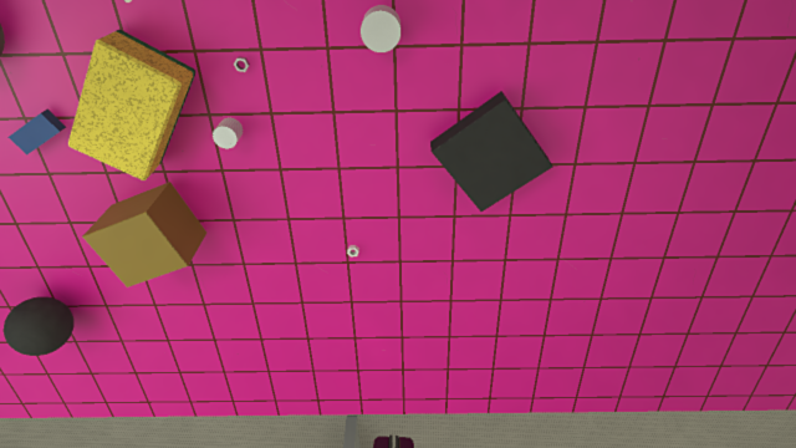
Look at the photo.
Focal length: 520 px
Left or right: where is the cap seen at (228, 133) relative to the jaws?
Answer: left
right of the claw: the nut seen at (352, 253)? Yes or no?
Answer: no
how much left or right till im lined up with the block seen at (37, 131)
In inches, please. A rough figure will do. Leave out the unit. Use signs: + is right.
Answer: -12
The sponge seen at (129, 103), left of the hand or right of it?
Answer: left
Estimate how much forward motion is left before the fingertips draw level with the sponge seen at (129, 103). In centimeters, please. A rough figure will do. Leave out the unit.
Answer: 28
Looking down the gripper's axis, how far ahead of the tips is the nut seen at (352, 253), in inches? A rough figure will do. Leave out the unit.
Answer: 12
